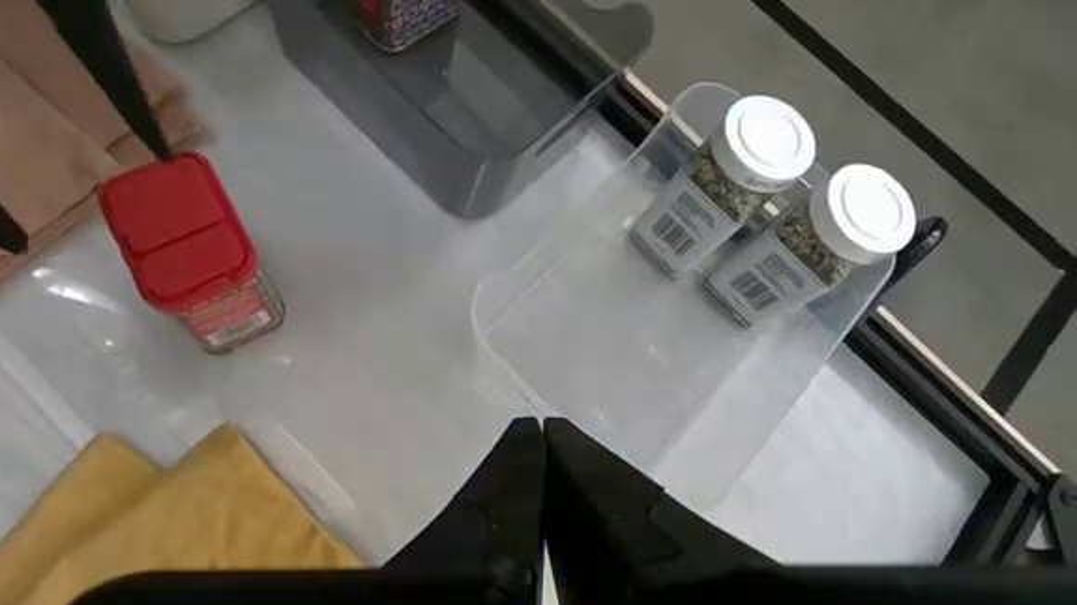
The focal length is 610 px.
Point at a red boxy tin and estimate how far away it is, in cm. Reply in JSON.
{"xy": [171, 216], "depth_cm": 25.1}
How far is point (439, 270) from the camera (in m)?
0.35
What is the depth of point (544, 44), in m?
0.39
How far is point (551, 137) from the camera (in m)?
0.32
